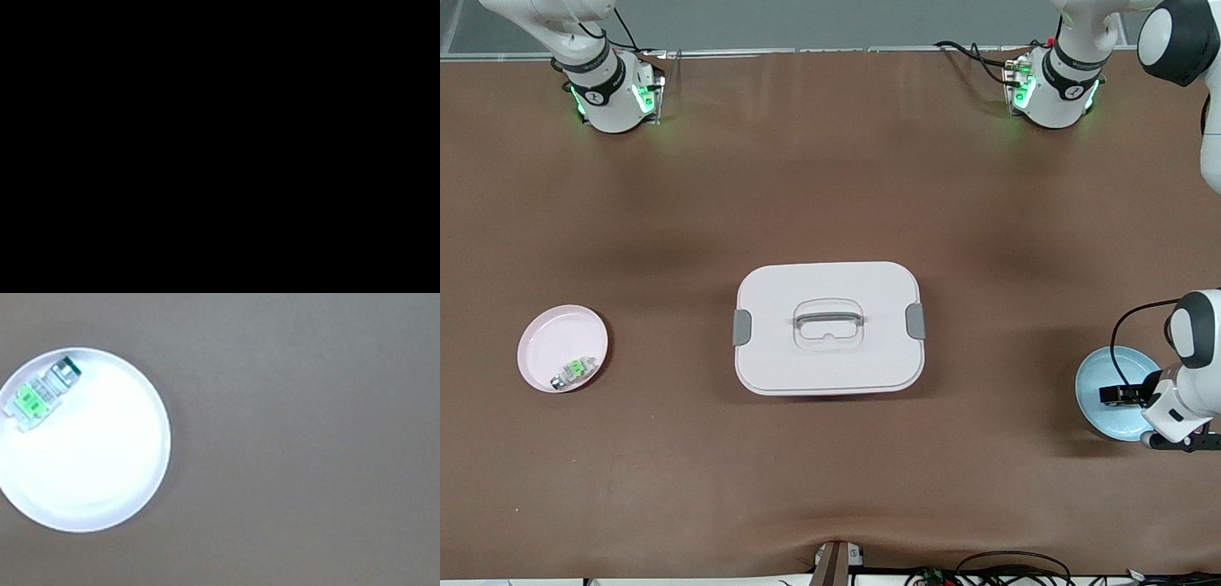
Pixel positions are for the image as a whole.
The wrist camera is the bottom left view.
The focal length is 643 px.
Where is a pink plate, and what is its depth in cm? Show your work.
Pixel: (106, 467)
Opposite edges: (78, 348), (78, 532)
Size in pixels = 532 - 348 = 184 px
Real size ≈ 18.5 cm
Depth = focal length · real size / size in pixels = 643 · 18.5 / 184 = 64.6 cm
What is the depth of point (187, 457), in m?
0.666
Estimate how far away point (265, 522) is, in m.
0.674
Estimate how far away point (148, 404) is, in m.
0.652
